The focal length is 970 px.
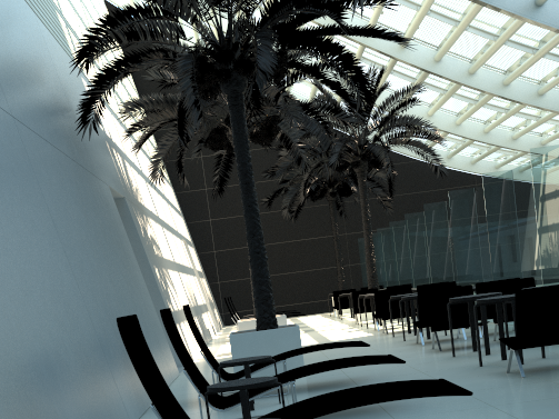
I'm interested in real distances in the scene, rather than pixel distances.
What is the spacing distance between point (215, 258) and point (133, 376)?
2778 cm

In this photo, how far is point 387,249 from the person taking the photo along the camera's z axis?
30759mm

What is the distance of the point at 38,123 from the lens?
11327mm

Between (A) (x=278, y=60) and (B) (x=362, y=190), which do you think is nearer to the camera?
(A) (x=278, y=60)

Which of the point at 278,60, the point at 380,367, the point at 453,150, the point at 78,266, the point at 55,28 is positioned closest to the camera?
the point at 78,266

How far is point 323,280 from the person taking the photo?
127ft

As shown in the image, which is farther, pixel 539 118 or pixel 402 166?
pixel 402 166

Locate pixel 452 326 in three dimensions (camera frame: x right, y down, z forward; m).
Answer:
(2.45, 1.63, 13.69)

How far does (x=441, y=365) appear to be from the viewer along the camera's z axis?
1192 cm

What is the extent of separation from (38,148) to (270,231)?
28.4 metres

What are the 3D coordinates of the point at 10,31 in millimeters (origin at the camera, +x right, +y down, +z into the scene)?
(-3158, -2035, 11971)

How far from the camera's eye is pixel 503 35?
23.1 meters

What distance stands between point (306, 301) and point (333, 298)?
6333 millimetres

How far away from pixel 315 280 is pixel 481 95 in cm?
1174

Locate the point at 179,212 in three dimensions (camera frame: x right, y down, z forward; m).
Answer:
(-3.71, 0.15, 36.59)

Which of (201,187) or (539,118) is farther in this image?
(201,187)

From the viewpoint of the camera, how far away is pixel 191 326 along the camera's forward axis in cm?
1096

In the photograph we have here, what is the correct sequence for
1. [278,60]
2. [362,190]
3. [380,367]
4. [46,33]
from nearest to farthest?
[380,367]
[278,60]
[46,33]
[362,190]

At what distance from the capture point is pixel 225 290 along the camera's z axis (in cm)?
3868

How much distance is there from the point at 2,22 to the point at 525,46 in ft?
49.6

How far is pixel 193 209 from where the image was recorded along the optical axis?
128ft

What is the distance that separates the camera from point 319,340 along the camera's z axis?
20.5 metres

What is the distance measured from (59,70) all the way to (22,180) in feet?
21.9
